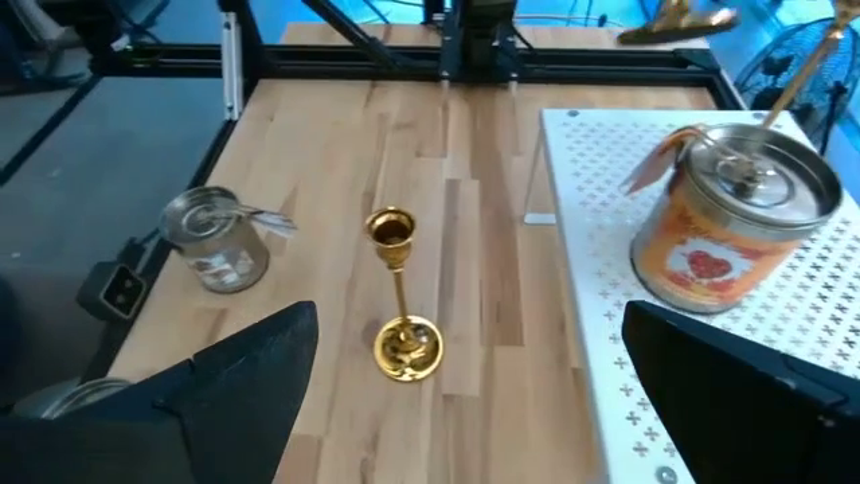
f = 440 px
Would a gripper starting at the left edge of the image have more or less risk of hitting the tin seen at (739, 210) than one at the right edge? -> Less
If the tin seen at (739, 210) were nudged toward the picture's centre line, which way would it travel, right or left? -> Left
